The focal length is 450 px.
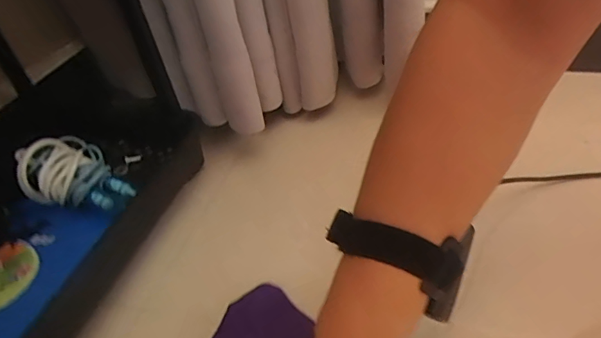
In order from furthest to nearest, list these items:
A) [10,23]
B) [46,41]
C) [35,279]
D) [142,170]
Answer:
[46,41] > [10,23] > [142,170] > [35,279]

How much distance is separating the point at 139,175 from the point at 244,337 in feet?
0.79

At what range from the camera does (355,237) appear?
0.27m

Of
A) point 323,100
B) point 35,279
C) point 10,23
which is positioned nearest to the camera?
point 35,279

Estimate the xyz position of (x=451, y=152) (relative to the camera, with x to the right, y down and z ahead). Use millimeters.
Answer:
(80, -9, 233)

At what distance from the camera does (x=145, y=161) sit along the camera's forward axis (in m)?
0.51

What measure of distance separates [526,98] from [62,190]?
1.340 feet

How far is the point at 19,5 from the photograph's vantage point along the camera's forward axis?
2.457 ft

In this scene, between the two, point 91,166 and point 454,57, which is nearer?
point 454,57

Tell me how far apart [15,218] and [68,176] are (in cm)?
7.5

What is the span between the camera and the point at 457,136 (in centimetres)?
23.1

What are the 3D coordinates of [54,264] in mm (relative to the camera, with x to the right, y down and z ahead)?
(-209, 83, 409)

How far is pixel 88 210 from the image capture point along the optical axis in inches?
17.34

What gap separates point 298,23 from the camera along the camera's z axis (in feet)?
1.65

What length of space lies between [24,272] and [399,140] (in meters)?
0.35

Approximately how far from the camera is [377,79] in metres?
0.58

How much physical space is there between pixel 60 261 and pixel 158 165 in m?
0.14

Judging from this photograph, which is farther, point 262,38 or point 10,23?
point 10,23

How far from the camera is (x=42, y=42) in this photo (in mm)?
890

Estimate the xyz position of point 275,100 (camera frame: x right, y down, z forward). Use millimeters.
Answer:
(-28, -81, 546)

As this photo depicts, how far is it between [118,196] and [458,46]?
1.142 ft

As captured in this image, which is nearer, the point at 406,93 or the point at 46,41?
the point at 406,93

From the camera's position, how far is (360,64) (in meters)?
0.57
